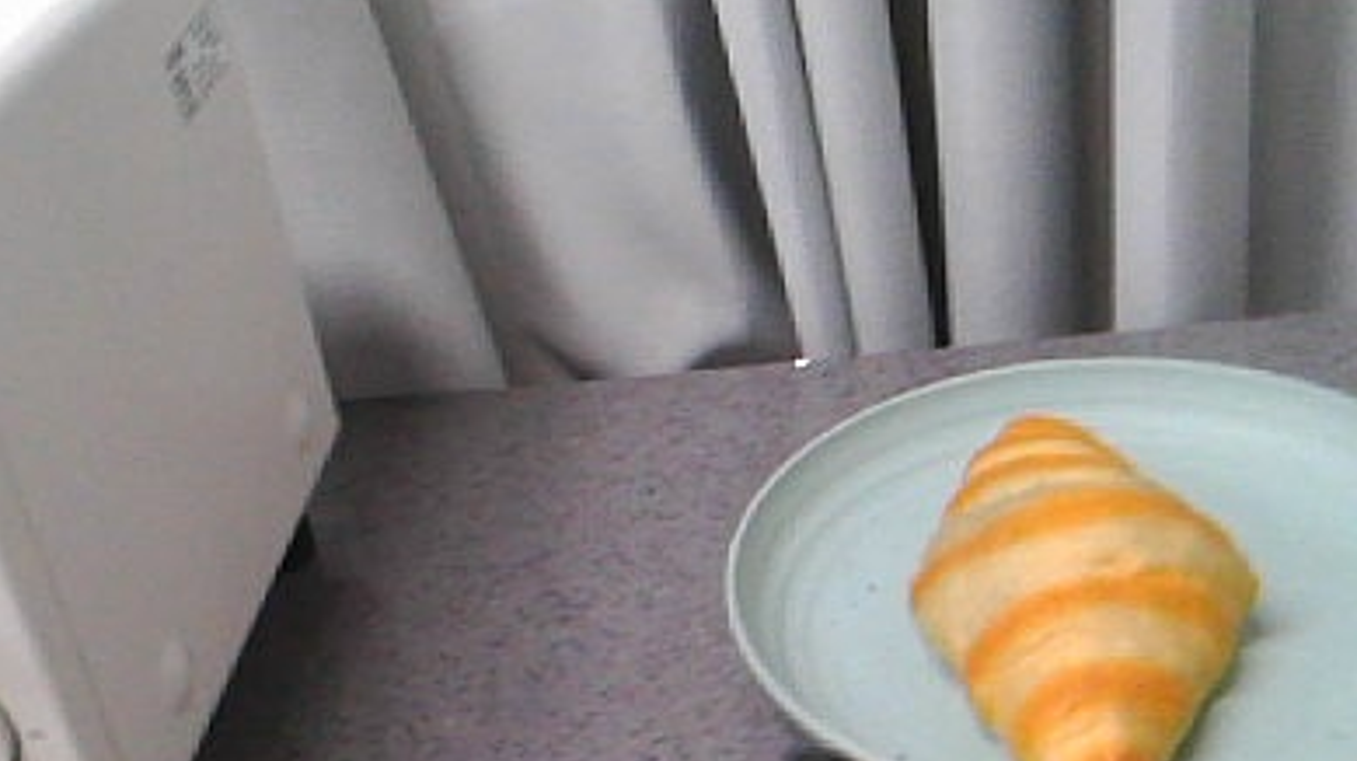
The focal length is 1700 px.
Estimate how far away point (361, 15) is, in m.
0.59
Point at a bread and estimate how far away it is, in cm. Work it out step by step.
Position in the image: (1086, 602)
Edge pixels: (938, 528), (1203, 704)
Apparent size = sqrt((1203 - 938)**2 + (704 - 528)**2) = 318 px
Real size ~ 7.9 cm
Depth = focal length * real size / apparent size = 1700 * 7.9 / 318 = 42.2 cm
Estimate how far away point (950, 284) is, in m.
0.62
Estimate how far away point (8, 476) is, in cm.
36.2
